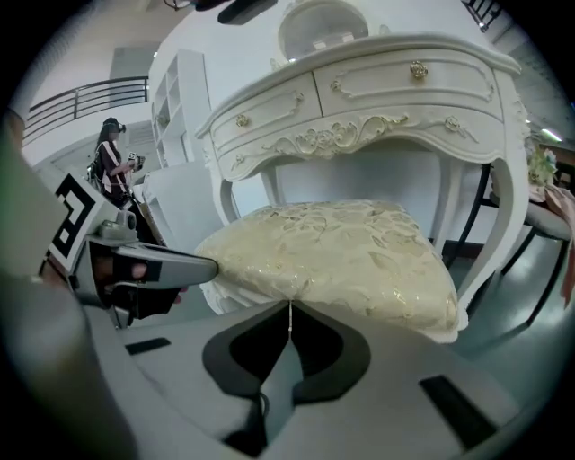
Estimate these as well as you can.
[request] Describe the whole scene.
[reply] A wide-angle view from a gripper shows an ornate white dressing table with a cream, floral-patterned stool in front of it. A person in dark clothing stands in the background on the left, near a white shelf unit and a black railing. Another chair is partly visible on the right.
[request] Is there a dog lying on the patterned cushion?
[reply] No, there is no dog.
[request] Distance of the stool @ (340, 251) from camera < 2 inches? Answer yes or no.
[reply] No.
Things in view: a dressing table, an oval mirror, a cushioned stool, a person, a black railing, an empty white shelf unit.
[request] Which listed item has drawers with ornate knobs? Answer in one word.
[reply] Table
